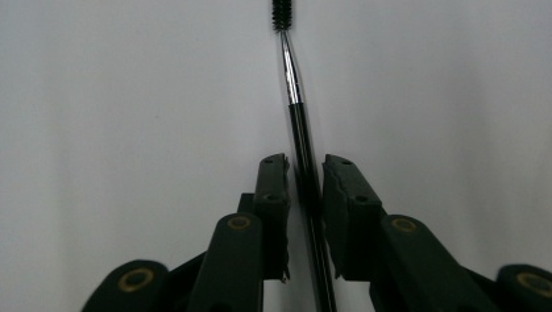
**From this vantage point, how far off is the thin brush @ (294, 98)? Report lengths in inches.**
4.4 inches

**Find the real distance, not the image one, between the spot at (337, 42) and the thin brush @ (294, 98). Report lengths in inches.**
1.1 inches

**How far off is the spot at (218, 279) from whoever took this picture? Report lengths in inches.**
1.9 inches

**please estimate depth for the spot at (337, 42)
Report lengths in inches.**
4.5 inches

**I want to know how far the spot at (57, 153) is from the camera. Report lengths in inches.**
4.3 inches

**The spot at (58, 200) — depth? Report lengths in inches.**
4.3 inches

